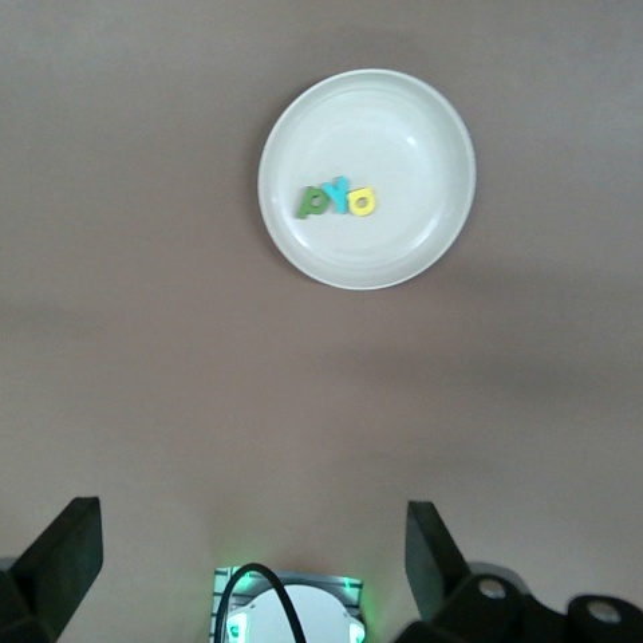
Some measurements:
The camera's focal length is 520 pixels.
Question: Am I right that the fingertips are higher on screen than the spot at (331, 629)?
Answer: Yes.

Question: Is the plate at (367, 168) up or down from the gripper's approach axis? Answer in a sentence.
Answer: To aim directly at the plate at (367, 168), the end effector must shift, in its own frame, up.

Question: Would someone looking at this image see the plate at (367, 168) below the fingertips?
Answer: No.

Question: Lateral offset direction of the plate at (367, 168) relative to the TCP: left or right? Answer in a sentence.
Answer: Aligning the TCP with the plate at (367, 168) requires a shift to the right.

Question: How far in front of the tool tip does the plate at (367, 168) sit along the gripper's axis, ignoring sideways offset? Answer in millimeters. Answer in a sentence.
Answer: The plate at (367, 168) lies ahead of the gripper tips, along the gripper axis, by 346 millimeters.

